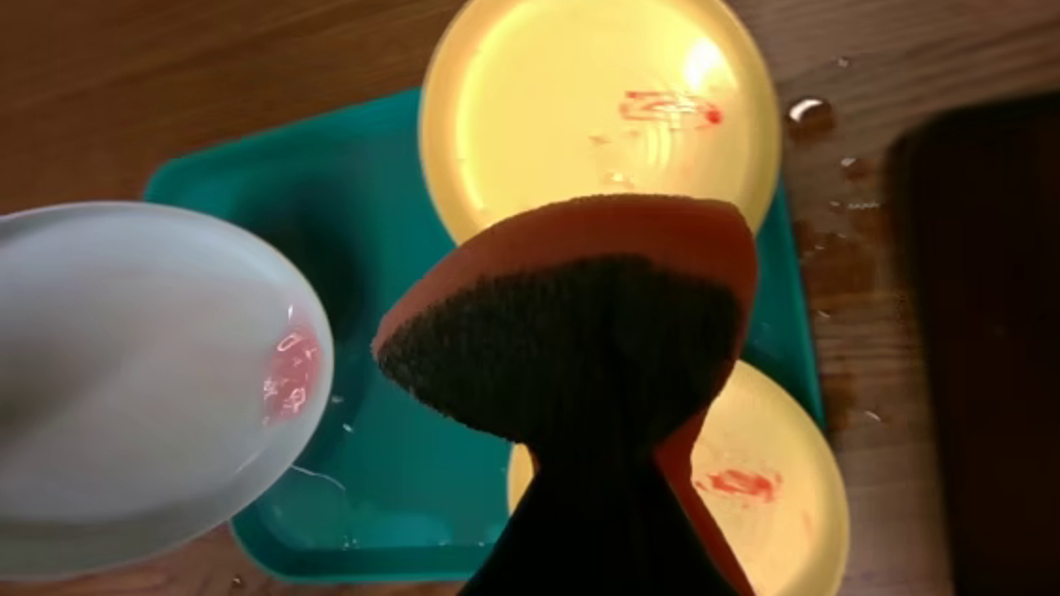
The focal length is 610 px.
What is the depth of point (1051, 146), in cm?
28.4
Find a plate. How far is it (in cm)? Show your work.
Position in the image: (600, 93)
Opposite edges: (423, 100), (769, 84)
Size in the image = sqrt((769 - 423)^2 + (100 - 84)^2) = 346 px
Actual size ≈ 17.7 cm
Distance from the camera = focal length * actual size / size in the image = 610 * 17.7 / 346 = 31.2 cm
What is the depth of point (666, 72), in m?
0.307
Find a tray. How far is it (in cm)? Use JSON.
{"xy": [383, 512], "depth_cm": 41.9}
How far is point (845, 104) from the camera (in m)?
0.306
